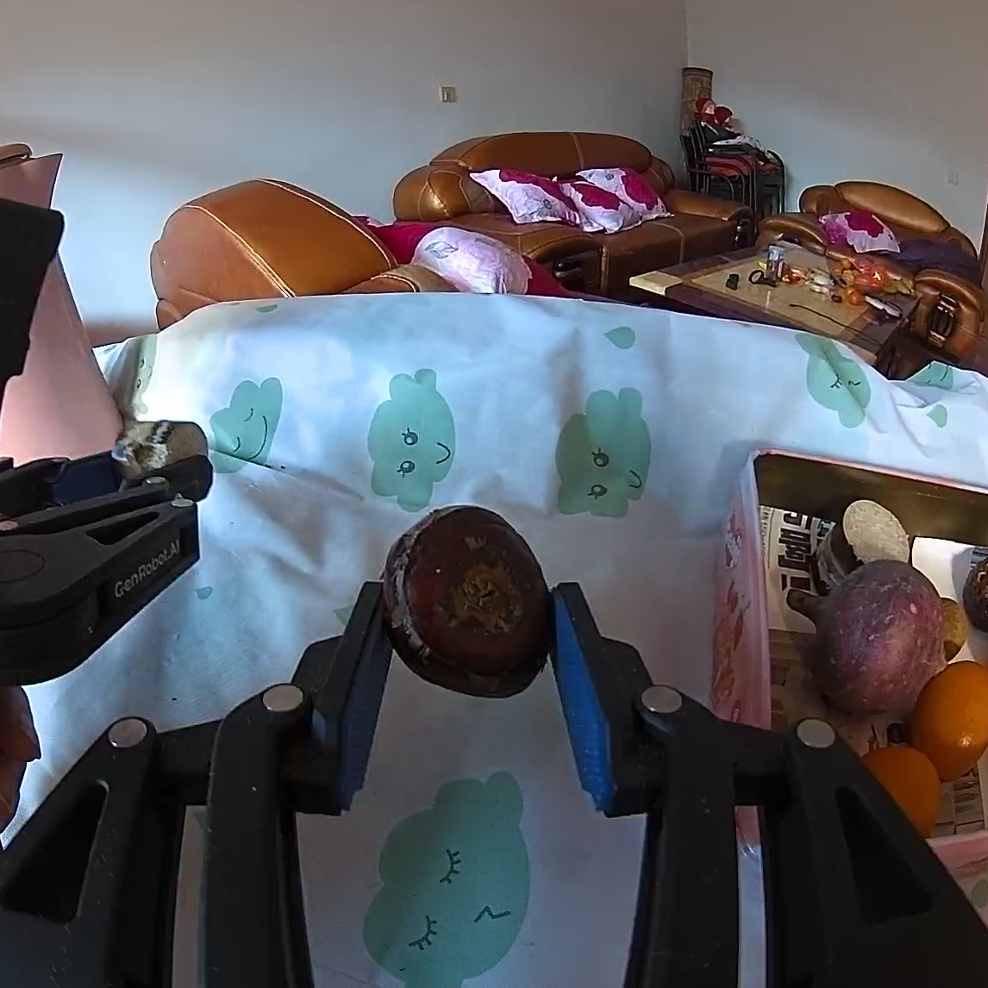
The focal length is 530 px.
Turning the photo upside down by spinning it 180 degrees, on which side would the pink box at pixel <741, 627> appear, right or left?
Left.
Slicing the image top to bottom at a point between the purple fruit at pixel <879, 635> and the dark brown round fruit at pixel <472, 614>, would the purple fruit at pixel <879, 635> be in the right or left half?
Right.
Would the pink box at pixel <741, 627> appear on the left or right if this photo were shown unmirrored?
Right.
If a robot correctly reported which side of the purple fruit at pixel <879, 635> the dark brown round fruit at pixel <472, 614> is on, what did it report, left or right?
Left.
